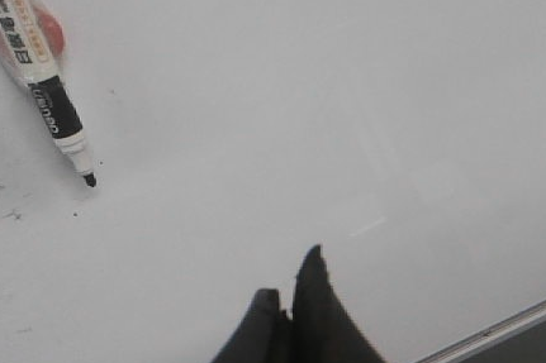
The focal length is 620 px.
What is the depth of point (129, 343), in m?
0.37
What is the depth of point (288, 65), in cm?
32.7
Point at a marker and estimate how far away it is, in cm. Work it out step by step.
Position in the image: (27, 36)
Edge pixels: (1, 59), (61, 29)
Size in pixels = √((61 − 1)² + (59 − 29)²) = 67 px
Real size ≈ 2.9 cm
Distance from the camera = focal length × real size / size in pixels = 620 × 2.9 / 67 = 26.8 cm
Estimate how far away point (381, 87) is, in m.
0.35
